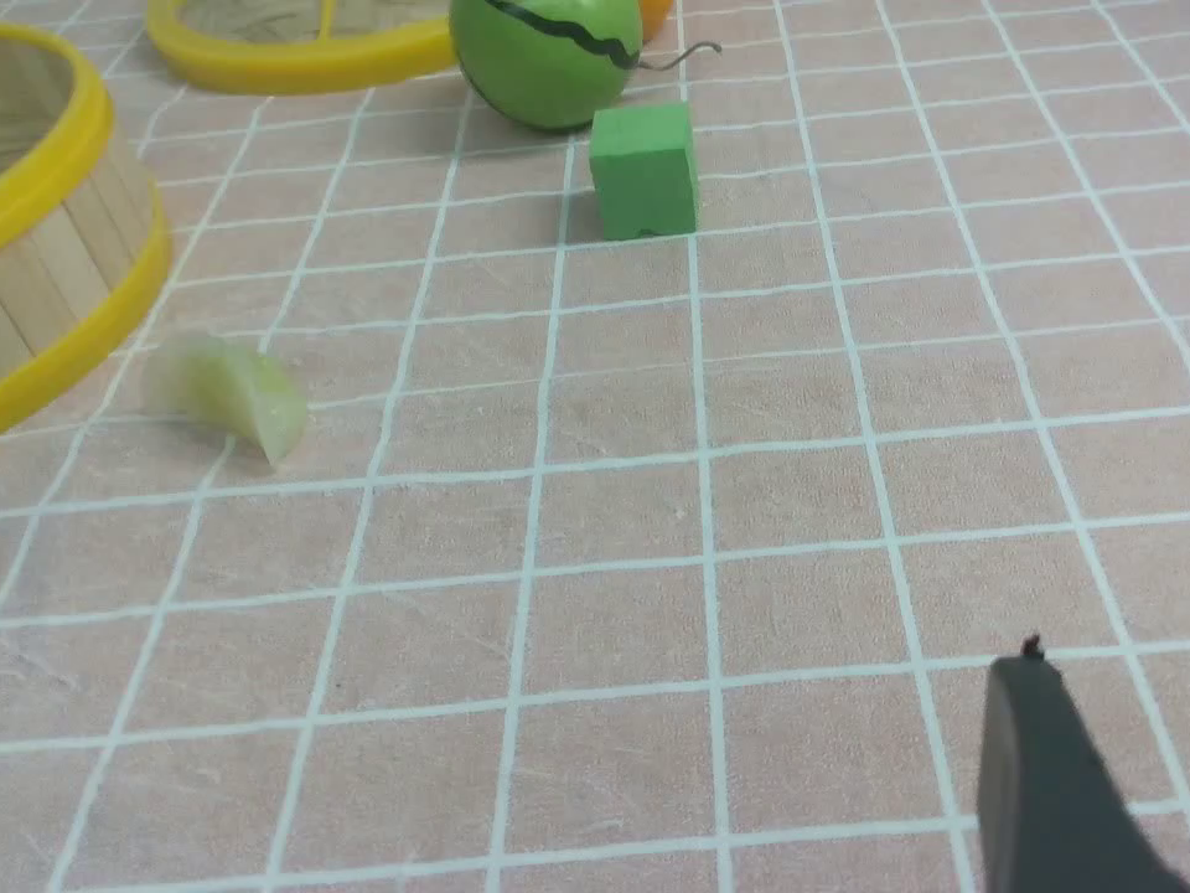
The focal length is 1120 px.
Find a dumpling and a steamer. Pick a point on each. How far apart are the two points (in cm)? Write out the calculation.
Dumpling: pixel (231, 392), depth ~ 34.0 cm
Steamer: pixel (3, 248), depth ~ 34.5 cm
Difference in the image plane ~ 8.4 cm
Depth difference = 34.5 - 34.0 = 0.5 cm
Distance = sqrt(difference in the image plane**2 + depth difference**2) = sqrt(8.4**2 + 0.5**2) = 8.4 cm
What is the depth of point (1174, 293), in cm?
35.8
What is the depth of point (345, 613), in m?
0.294
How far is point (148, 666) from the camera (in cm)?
28.6
